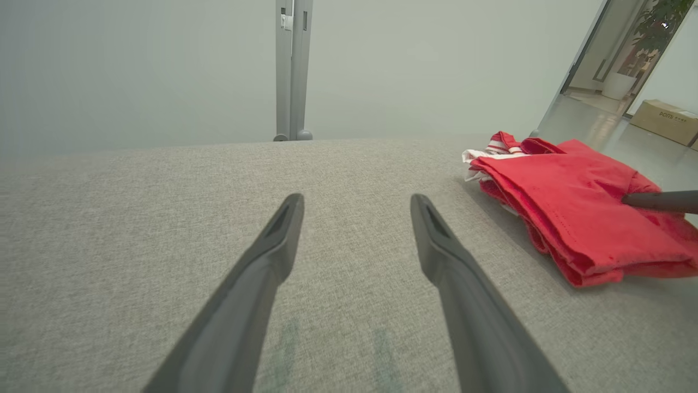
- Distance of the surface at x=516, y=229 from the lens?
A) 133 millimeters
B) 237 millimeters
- B) 237 millimeters
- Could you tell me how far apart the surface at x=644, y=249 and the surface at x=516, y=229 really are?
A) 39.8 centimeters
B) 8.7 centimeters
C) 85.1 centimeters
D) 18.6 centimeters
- B) 8.7 centimeters
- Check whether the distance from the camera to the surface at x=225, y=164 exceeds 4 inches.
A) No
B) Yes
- B) Yes
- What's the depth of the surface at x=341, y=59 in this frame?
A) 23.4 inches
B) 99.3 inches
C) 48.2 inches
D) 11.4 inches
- A) 23.4 inches
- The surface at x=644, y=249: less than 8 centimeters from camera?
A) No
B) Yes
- A) No
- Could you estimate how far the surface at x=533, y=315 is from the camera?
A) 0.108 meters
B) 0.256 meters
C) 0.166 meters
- C) 0.166 meters
